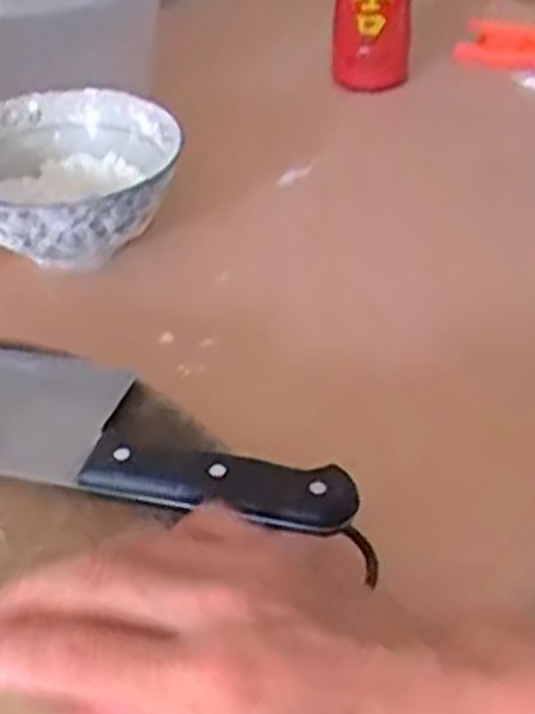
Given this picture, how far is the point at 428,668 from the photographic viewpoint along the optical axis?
25.1cm

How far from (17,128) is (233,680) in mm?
504

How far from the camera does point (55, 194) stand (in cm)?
64.4

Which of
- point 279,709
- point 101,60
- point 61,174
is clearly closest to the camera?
point 279,709

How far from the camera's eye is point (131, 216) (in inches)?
22.68

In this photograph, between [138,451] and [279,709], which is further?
[138,451]

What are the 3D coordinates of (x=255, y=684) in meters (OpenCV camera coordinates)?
(-0.003, 0.084, 0.234)

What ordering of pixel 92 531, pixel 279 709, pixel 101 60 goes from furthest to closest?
pixel 101 60 → pixel 92 531 → pixel 279 709

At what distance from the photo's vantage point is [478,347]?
1048 millimetres

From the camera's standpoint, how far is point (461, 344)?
41.34 inches

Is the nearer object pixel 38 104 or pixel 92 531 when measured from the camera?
pixel 92 531

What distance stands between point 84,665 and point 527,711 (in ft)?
0.394

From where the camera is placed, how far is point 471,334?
1.027 metres

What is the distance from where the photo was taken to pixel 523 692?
24.9cm

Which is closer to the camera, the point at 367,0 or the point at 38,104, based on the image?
the point at 38,104

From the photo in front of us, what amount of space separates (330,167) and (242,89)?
97mm

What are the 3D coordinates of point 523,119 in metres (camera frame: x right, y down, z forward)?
(0.214, -0.192, 0.850)

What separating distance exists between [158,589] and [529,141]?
70.0cm

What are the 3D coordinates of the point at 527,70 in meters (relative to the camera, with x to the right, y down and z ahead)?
(0.213, -0.229, 0.844)

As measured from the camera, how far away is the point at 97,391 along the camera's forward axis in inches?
17.04

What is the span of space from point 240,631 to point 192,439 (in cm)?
17.5

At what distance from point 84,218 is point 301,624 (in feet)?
1.176

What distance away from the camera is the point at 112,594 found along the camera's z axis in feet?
0.839
